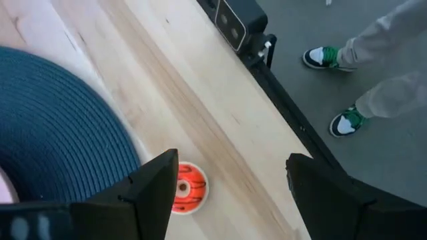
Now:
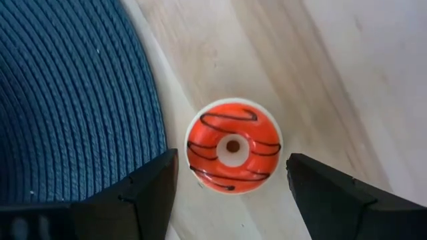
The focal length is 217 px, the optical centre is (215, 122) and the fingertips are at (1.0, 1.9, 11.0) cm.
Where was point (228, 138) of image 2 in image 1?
[179, 182]
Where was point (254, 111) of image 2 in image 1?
[190, 167]
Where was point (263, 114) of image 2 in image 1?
[194, 167]
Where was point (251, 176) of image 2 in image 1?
[192, 200]
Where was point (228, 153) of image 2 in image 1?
[180, 191]
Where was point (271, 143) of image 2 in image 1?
[200, 181]
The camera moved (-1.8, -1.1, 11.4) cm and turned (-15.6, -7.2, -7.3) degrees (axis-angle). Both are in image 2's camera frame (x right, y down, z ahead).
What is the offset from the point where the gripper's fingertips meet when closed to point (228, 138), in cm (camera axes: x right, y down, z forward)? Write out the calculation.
Same point in image 1: (179, 182)
Lens distortion: small
With the camera's turn undone = (179, 182) rotated by (15.6, 7.2, 7.3) degrees = (204, 118)
Parallax in x = 204 − 228 = -24 px
Pixels from centre = 204 − 215 = -11 px
Depth = (focal length × move right − pixels from centre × move ahead) / parallax = (217 × (-1.8) − (-11) × 11.4) / (-24) = (-390.6 − (-125.4)) / (-24) = -265.2 / (-24) = 11.0 cm
Right of the camera = (x − centre x) × depth / focal length = (228 − 215) × 11.0 / 217 = 0.7 cm
Down from the camera = (y − centre y) × depth / focal length = (138 − 122) × 11.0 / 217 = 0.8 cm
From the fingertips = (right, down, depth) − fingertips = (0.7, 0.8, 11.0) − (1.0, 1.9, 11.0) = (-0.3, -1.1, 0.0) cm
Would closing now pinch that exact spot? maybe
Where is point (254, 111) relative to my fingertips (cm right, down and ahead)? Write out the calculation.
Same point in image 1: (190, 167)
Lens distortion: small
With the camera's turn undone = (190, 167) rotated by (15.6, 7.2, 7.3) degrees = (216, 106)
Parallax in x = 216 − 254 = -38 px
Pixels from centre = 216 − 215 = 1 px
Depth = (focal length × move right − pixels from centre × move ahead) / parallax = (217 × (-1.8) − 1 × 11.4) / (-38) = (-390.6 − 11.4) / (-38) = -402 / (-38) = 10.6 cm
Right of the camera = (x − centre x) × depth / focal length = (254 − 215) × 10.6 / 217 = 1.9 cm
Down from the camera = (y − centre y) × depth / focal length = (111 − 122) × 10.6 / 217 = -0.5 cm
From the fingertips = (right, down, depth) − fingertips = (1.9, -0.5, 10.6) − (1.0, 1.9, 11.0) = (0.9, -2.4, -0.4) cm
Would closing now pinch that exact spot? no
